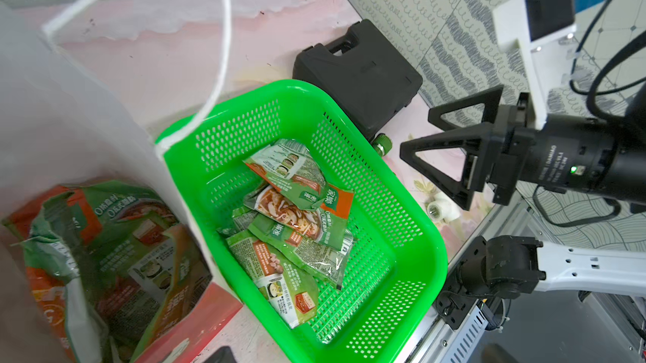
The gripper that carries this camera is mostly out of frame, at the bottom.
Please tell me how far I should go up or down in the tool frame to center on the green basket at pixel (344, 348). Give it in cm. 24.1 down
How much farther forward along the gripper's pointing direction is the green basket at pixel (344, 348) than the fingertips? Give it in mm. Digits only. 187
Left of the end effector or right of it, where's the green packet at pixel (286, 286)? left
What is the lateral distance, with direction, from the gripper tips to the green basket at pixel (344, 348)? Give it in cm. 2.0 left
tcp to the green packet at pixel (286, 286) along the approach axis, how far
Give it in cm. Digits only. 18.2
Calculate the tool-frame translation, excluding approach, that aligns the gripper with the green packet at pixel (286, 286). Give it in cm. 8.9 left; 12.8 down
